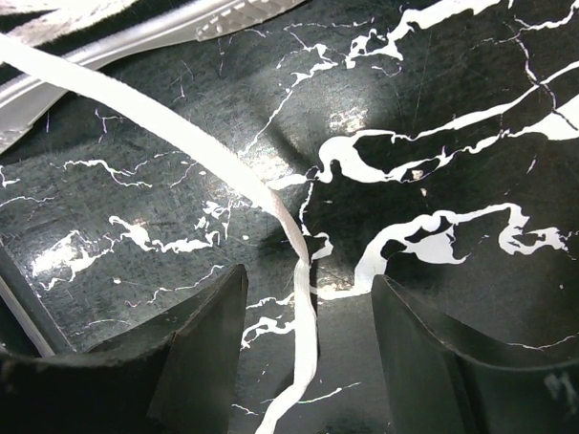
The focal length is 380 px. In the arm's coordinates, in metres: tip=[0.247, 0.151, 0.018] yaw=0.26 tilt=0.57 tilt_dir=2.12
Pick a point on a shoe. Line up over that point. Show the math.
Shoe: at (116, 31)
Where the gripper would land: (309, 272)
Offset right in the picture ≈ -0.068 m
Offset up in the picture ≈ 0.093 m
Picture right, in the arm's axes = (cos(yaw), sin(yaw)) = (cos(0.26), sin(0.26)) = (0.966, 0.257)
Picture up, in the arm's axes = (-sin(yaw), cos(yaw)) = (-0.257, 0.966)
Move = offset right × picture right + offset up × picture up = -0.068 × (0.966, 0.257) + 0.093 × (-0.257, 0.966) = (-0.090, 0.072) m
New position = tip + move = (0.247, 0.151) + (-0.090, 0.072) = (0.157, 0.223) m
Length of the move = √((-0.090)² + 0.072²) = 0.115 m
Lined up before moving (within 0.02 m)? 0.115 ≥ 0.02, so no
